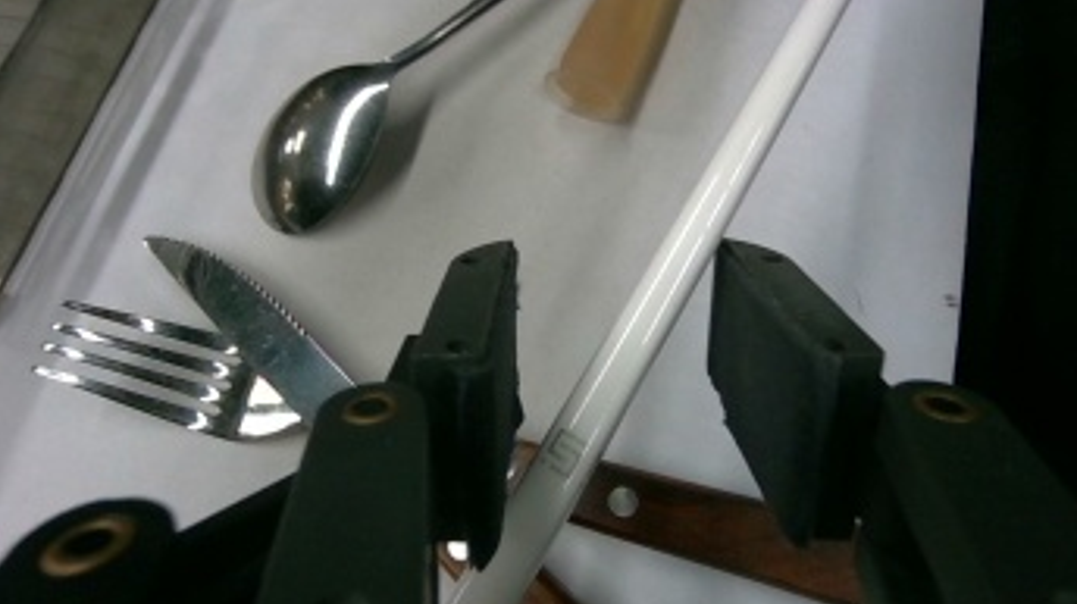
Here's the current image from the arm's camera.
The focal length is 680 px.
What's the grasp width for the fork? 2 centimeters
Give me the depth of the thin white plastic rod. 7 centimeters
